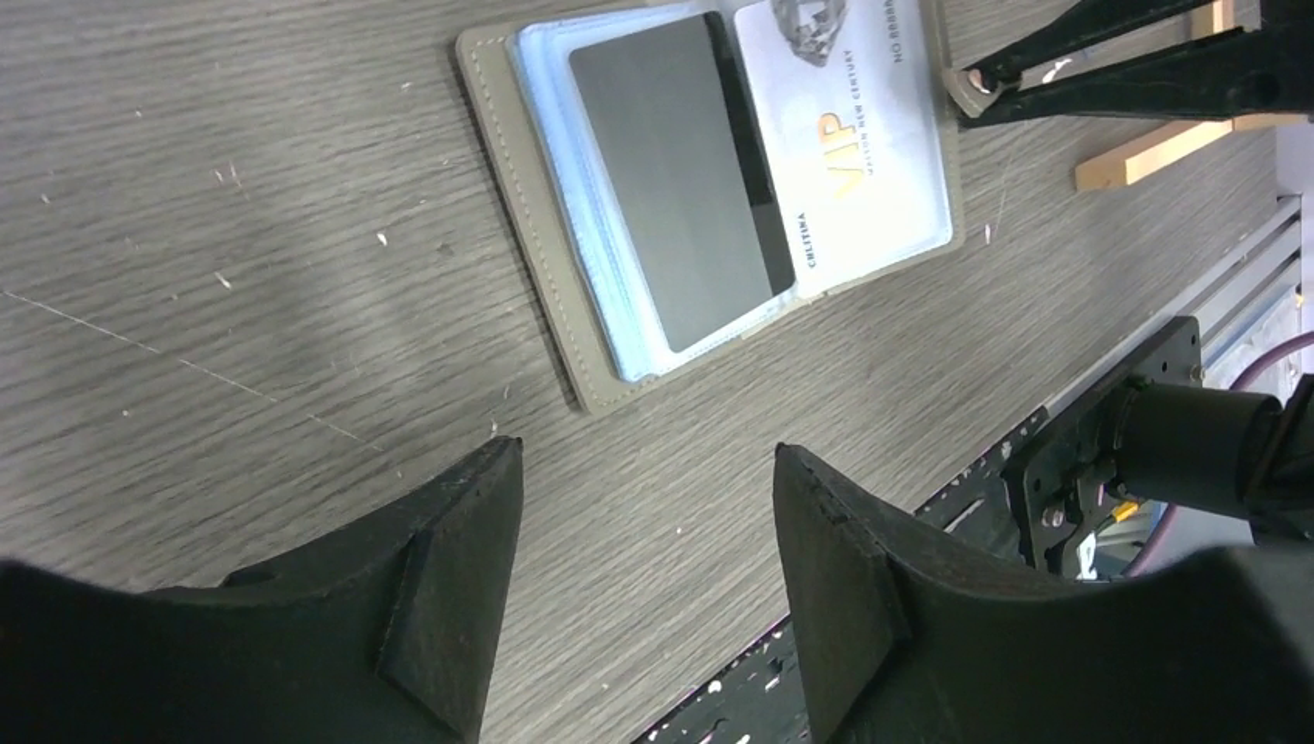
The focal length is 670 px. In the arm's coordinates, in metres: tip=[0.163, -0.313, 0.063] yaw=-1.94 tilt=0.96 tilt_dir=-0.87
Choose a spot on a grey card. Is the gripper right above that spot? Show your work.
Grey card: pixel (659, 81)
Spot straight below the gripper: (550, 429)
Offset right in the picture ≈ 0.025 m
Offset up in the picture ≈ 0.096 m
Picture right, in the arm's axes = (cos(yaw), sin(yaw)) = (cos(-1.94), sin(-1.94)) = (-0.361, -0.933)
Picture up, in the arm's axes = (-sin(yaw), cos(yaw)) = (0.933, -0.361)
Move = offset right × picture right + offset up × picture up = 0.025 × (-0.361, -0.933) + 0.096 × (0.933, -0.361) = (0.081, -0.058) m
Goal = tip + move = (0.163, -0.313) + (0.081, -0.058) = (0.244, -0.371) m
Distance to move = √(0.081² + (-0.058)²) = 0.100 m
Lined up (within 0.02 m)? 0.100 ≥ 0.02, so no
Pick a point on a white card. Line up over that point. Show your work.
White card: pixel (846, 112)
Spot straight below the gripper: (550, 429)
Offset right in the picture ≈ 0.096 m
Offset up in the picture ≈ 0.099 m
Picture right, in the arm's axes = (cos(yaw), sin(yaw)) = (cos(-1.94), sin(-1.94)) = (-0.361, -0.933)
Picture up, in the arm's axes = (-sin(yaw), cos(yaw)) = (0.933, -0.361)
Move = offset right × picture right + offset up × picture up = 0.096 × (-0.361, -0.933) + 0.099 × (0.933, -0.361) = (0.058, -0.125) m
Goal = tip + move = (0.163, -0.313) + (0.058, -0.125) = (0.221, -0.438) m
Distance to move = √(0.058² + (-0.125)²) = 0.138 m
Already lined up (within 0.02 m)? 0.138 ≥ 0.02, so no
